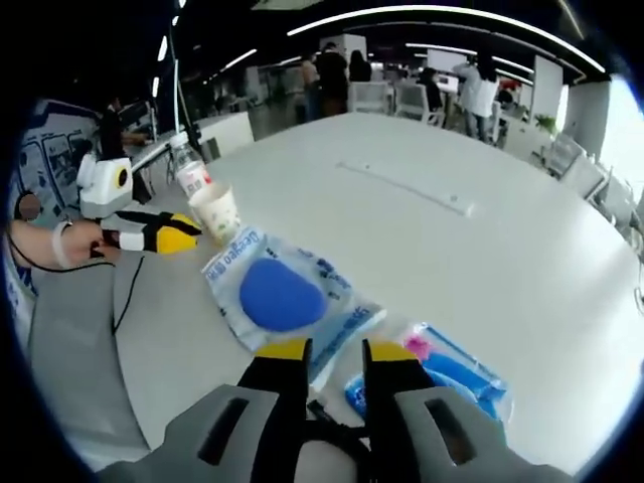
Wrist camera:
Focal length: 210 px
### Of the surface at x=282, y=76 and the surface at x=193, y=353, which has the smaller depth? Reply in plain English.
Comparing the surface at x=282, y=76 with the surface at x=193, y=353, the nearer to the camera is the surface at x=193, y=353.

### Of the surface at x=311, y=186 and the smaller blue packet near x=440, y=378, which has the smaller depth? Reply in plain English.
Comparing the surface at x=311, y=186 with the smaller blue packet near x=440, y=378, the nearer to the camera is the smaller blue packet near x=440, y=378.

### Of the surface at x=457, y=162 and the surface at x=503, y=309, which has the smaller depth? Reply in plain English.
Comparing the surface at x=457, y=162 with the surface at x=503, y=309, the nearer to the camera is the surface at x=503, y=309.

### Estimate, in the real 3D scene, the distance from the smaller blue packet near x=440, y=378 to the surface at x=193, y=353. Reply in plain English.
Straight-line distance, the smaller blue packet near x=440, y=378 to the surface at x=193, y=353: 24.7 cm.

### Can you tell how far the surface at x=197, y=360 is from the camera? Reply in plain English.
The estimated depth of the surface at x=197, y=360 from the camera is 17.5 cm.

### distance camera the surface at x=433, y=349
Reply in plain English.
In camera coordinates, the surface at x=433, y=349 has a depth of 17.1 cm.

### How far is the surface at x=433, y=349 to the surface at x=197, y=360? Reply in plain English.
The estimated distance from the surface at x=197, y=360 to the surface at x=433, y=349 is 24.7 cm.

